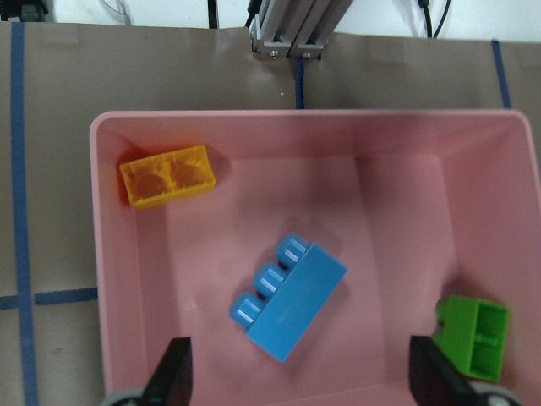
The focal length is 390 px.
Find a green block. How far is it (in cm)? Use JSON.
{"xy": [472, 337], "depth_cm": 33.0}
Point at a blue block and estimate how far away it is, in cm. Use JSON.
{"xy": [293, 289], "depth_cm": 32.3}
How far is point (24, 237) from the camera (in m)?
0.315
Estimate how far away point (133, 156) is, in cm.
31.0
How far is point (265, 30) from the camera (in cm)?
33.2
